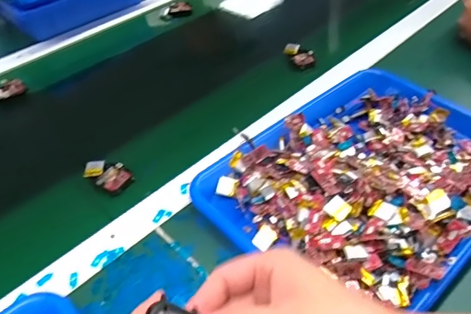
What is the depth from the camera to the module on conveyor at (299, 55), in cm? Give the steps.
Edge pixels: (283, 49), (314, 64)
Actual size across the line of sight ≈ 5.5 cm
Apparent size = sqrt((314 - 283)^2 + (64 - 49)^2) = 34 px
Focal length ≈ 420 px
Distance = focal length * actual size / apparent size = 420 * 5.5 / 34 = 67.9 cm
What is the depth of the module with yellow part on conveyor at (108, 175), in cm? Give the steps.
Edge pixels: (84, 177), (133, 177)
Actual size across the line of sight ≈ 5.8 cm
Apparent size = 133 - 84 = 49 px
Distance = focal length * actual size / apparent size = 420 * 5.8 / 49 = 49.7 cm
